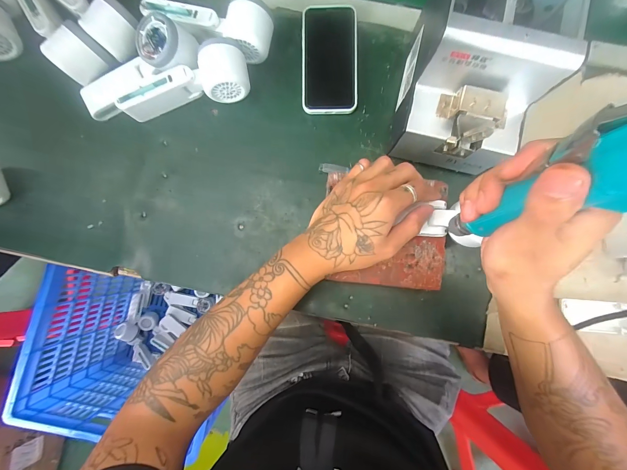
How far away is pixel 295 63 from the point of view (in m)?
0.385

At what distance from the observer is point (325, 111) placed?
381 millimetres

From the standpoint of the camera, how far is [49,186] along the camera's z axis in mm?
362

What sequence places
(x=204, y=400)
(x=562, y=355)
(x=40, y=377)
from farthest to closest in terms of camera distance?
(x=40, y=377) → (x=204, y=400) → (x=562, y=355)

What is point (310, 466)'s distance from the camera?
26.6 centimetres

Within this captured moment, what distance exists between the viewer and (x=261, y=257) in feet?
1.220

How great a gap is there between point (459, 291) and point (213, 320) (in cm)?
29.8

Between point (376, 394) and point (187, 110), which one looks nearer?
point (187, 110)

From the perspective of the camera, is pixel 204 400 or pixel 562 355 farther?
pixel 204 400

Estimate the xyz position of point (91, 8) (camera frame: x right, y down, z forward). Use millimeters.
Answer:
(-288, -294, 364)

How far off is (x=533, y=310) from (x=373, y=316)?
0.576 feet

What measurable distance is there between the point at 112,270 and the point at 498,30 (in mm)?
497

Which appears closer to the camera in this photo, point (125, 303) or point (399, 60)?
point (399, 60)

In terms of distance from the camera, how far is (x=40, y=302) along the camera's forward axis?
67.7 cm

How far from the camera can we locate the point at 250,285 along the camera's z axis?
0.293m

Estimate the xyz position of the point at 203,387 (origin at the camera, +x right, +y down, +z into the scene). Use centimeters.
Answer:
(-10.7, 14.9, 27.4)

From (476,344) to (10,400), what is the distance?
3.247 feet

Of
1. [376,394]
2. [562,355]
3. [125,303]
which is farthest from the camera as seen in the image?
[125,303]

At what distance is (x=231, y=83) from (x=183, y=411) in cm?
37.0

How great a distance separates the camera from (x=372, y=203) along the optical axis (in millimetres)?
268

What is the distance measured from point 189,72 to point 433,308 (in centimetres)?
43.1

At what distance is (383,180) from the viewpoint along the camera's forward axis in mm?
280

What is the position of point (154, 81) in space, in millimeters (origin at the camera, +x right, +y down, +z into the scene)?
(-210, -203, 371)
